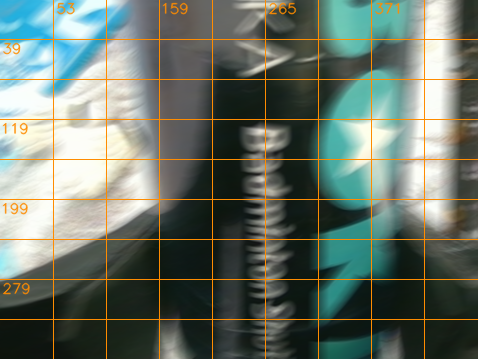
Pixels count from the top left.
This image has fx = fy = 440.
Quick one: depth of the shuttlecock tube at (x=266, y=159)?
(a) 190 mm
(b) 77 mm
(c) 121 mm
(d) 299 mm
(b) 77 mm

